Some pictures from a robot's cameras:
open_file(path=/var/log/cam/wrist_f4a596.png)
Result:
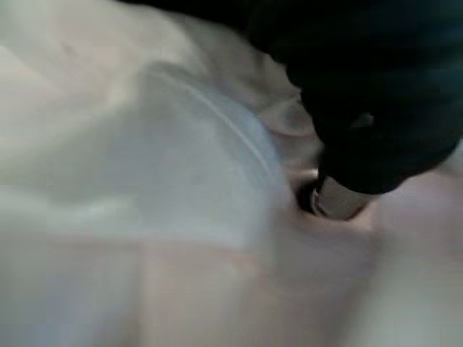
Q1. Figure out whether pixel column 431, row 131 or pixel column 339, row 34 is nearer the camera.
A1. pixel column 339, row 34

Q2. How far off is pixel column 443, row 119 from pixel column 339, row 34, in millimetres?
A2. 62 millimetres

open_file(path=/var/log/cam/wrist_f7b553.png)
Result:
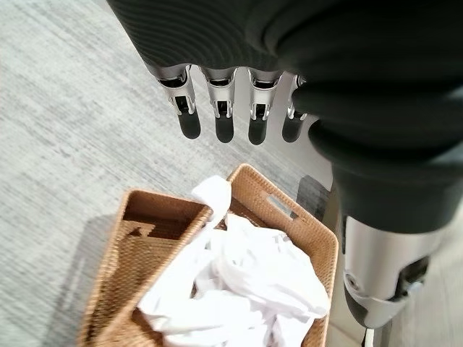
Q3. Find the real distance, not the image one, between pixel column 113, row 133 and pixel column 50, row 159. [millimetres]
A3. 163 millimetres

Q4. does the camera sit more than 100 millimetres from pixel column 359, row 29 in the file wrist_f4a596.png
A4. no

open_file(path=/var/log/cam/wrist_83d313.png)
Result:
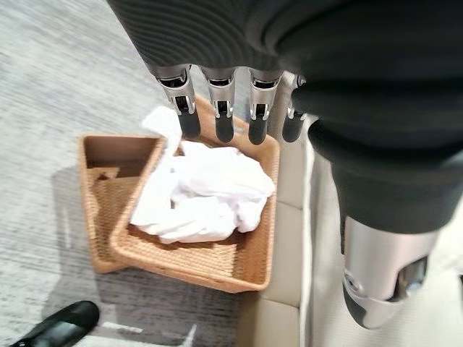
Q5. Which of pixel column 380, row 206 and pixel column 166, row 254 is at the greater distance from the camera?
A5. pixel column 166, row 254

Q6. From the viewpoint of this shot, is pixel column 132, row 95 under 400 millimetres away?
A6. no

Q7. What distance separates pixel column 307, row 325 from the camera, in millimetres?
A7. 410 millimetres

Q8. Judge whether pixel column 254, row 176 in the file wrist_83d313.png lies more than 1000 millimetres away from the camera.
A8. no

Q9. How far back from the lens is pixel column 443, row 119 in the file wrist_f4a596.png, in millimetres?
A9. 97 millimetres

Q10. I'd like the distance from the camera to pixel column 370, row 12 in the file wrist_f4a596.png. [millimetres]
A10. 63 millimetres

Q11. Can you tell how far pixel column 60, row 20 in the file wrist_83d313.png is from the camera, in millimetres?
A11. 673 millimetres

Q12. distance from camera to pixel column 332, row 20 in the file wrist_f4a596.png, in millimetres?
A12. 68 millimetres

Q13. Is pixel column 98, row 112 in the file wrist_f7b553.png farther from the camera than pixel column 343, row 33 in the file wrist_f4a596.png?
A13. yes

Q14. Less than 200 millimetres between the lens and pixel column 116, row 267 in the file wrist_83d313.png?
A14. no

